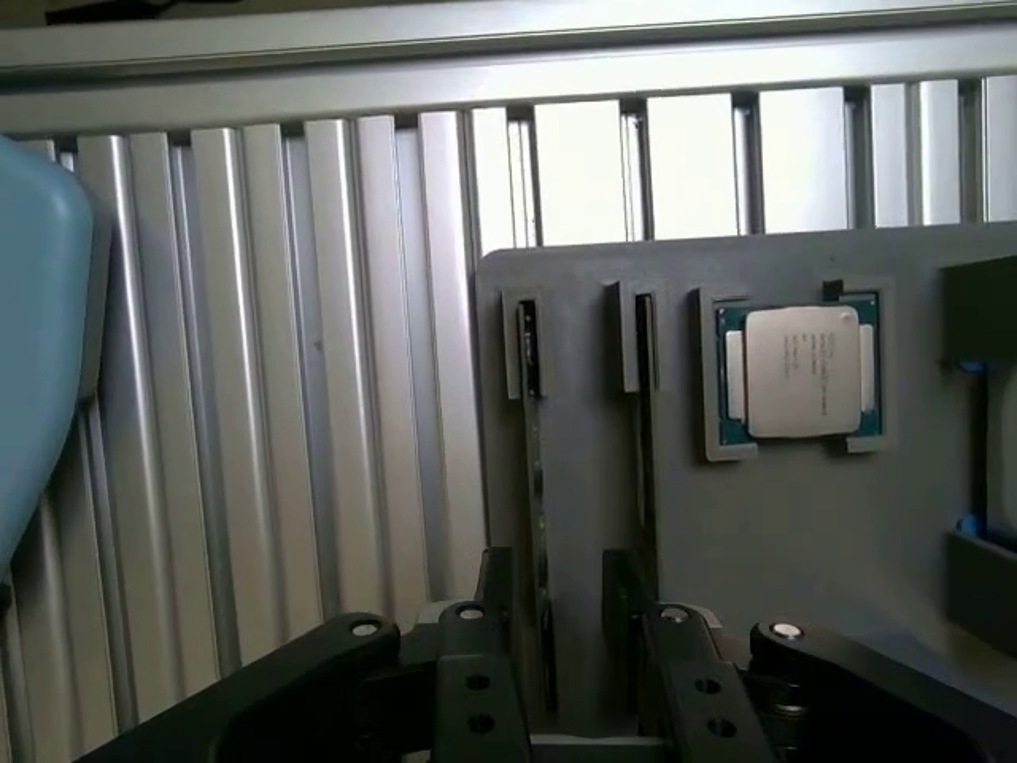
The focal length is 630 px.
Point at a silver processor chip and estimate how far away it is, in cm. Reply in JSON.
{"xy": [803, 350], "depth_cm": 20.2}
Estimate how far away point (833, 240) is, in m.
0.216
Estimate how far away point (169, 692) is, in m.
0.231
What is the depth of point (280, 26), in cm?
21.7
